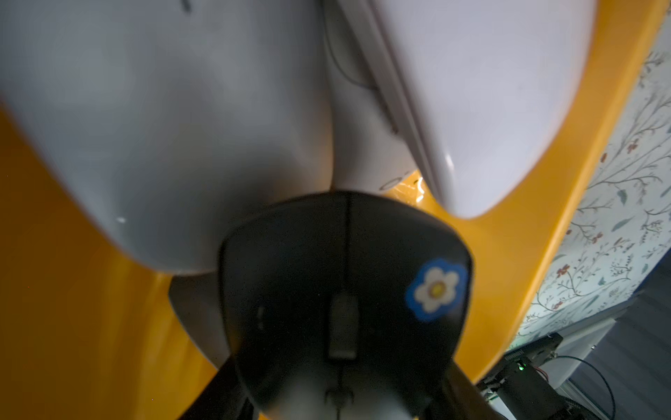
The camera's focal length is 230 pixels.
Operator: Please tell me the depth of pixel column 244, row 399 as seen from the camera. [inches] No need to be exact.
Robot: 3 inches.
Operator: Tell me the distance between pixel column 538, row 399 and pixel column 138, row 347. [inches] No need to be exact.
Robot: 17 inches.
Operator: How far from pixel column 244, row 399 is pixel column 600, row 138 in inches? No need to be exact.
Robot: 5 inches.
Operator: distance from pixel column 531, row 272 to pixel column 446, row 358 in inches? No need to be exact.
Robot: 2 inches.
Operator: I want to know how far pixel column 531, row 272 is from the camera. [inches] No need to be exact.
Robot: 4 inches.
Operator: Report the depth value at pixel column 538, row 399. [inches] No need to be exact.
Robot: 12 inches.
Operator: I need to know which is nearer the camera, pixel column 446, row 358 or pixel column 138, row 347.
Robot: Pixel column 446, row 358.
Operator: Is pixel column 600, row 138 out past 4 inches from the camera?
Robot: No.
